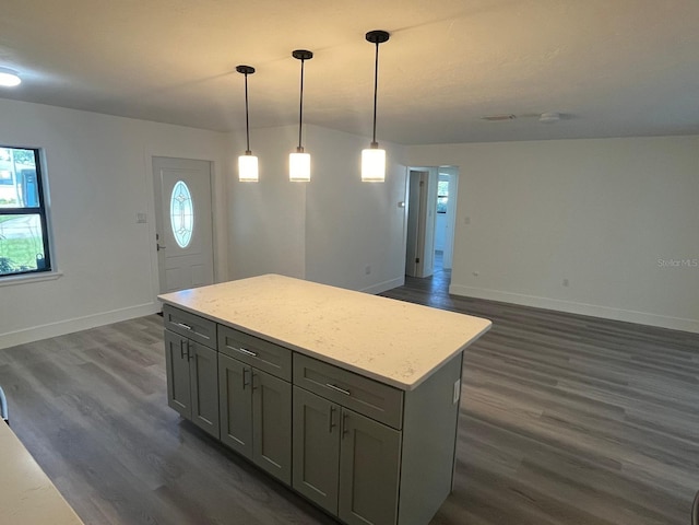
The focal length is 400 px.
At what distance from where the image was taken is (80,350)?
156 inches

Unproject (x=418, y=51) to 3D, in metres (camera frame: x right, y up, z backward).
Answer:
(0.40, 1.21, -2.30)

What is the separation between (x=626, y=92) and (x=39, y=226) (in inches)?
216

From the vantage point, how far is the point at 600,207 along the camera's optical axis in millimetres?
5324

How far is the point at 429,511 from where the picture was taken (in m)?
1.98

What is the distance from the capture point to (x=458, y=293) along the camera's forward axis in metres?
6.56

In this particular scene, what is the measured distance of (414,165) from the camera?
665cm

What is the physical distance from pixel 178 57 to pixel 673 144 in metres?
5.49

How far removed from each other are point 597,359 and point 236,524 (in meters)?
3.70

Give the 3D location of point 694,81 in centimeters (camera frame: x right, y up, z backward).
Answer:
(229, 120, -266)

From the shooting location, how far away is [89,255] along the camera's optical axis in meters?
4.49

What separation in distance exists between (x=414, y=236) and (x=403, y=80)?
5.04 metres

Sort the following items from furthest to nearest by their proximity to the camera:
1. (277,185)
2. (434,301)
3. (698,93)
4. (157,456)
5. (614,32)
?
(434,301)
(277,185)
(698,93)
(157,456)
(614,32)

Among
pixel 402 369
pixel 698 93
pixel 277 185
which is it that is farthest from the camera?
pixel 277 185

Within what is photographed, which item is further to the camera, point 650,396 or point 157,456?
point 650,396

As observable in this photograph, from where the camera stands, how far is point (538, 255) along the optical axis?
5.82 m

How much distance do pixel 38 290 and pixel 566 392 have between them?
516cm

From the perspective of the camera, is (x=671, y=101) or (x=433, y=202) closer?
(x=671, y=101)

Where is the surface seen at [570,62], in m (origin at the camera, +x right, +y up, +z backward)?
(1.32, 1.19, -2.40)

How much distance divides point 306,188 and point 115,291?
258 centimetres

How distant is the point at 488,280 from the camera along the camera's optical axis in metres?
6.30

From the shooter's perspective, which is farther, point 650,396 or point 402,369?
point 650,396

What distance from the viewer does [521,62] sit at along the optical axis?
7.99 ft
